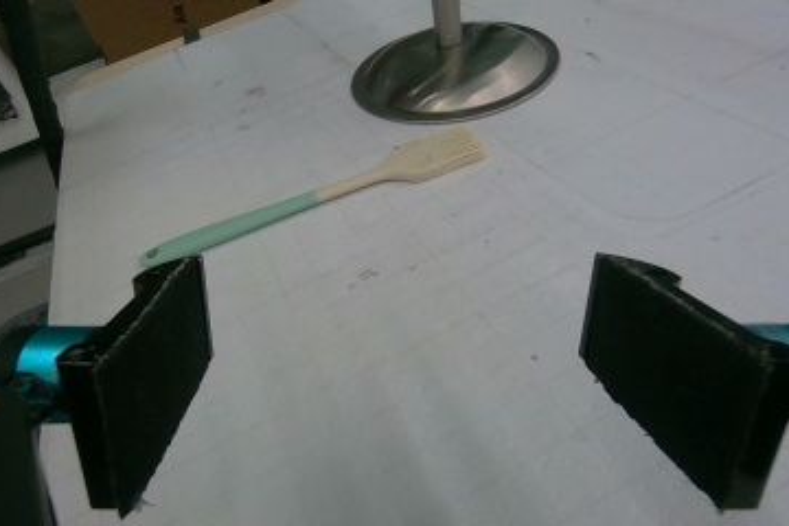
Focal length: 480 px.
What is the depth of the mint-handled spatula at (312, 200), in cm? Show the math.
True size ≈ 20.2 cm
Endpoints: (143, 264), (476, 139)
Size in the image = sqrt((476 - 143)^2 + (264 - 139)^2) = 356 px
Distance from the camera = focal length * true size / size in the image = 480 * 20.2 / 356 = 27.2 cm
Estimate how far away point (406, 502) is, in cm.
15.7
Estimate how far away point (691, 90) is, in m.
0.271
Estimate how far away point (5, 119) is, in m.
2.014
